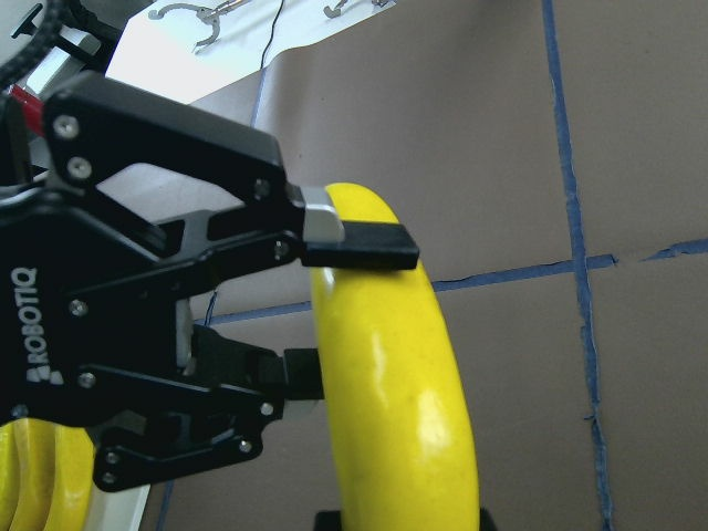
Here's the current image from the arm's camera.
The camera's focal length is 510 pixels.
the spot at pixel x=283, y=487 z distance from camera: 0.436 meters
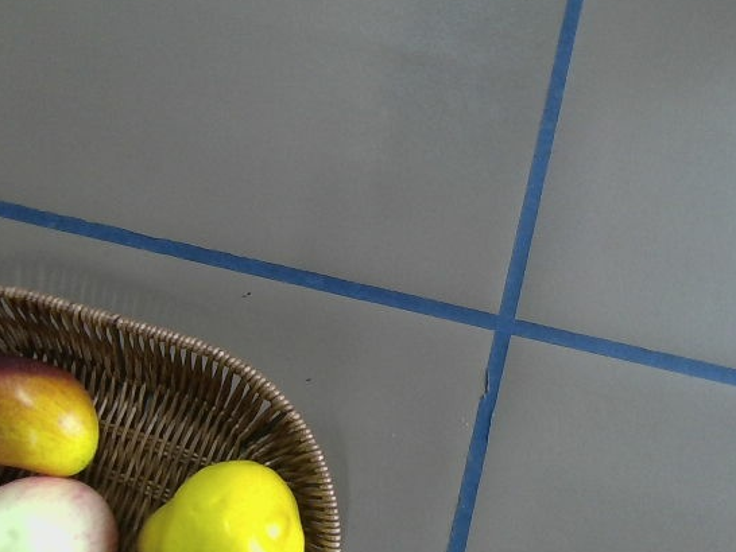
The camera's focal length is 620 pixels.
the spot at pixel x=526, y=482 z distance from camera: 0.372 meters
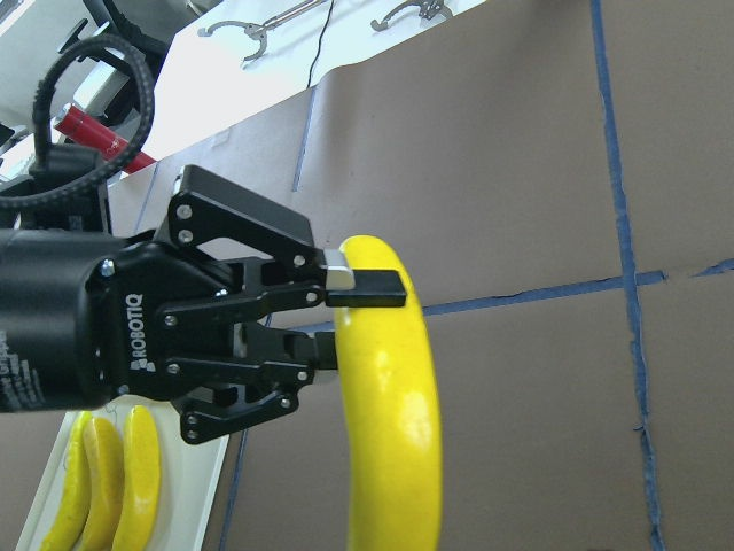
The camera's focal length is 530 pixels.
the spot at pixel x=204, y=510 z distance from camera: 0.562 meters
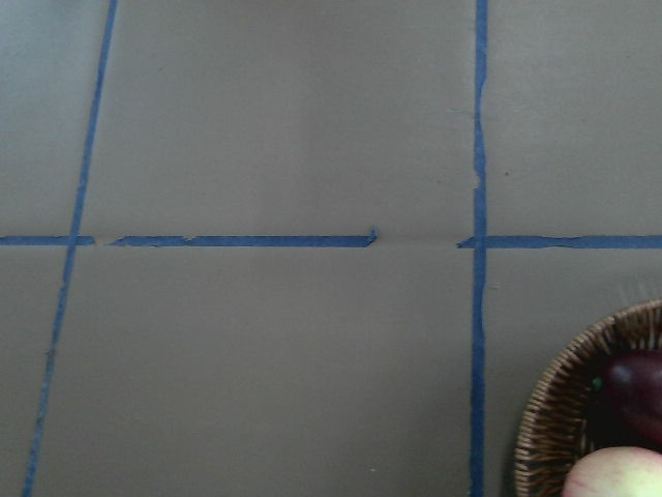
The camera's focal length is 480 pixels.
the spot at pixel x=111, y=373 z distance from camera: 0.445 meters
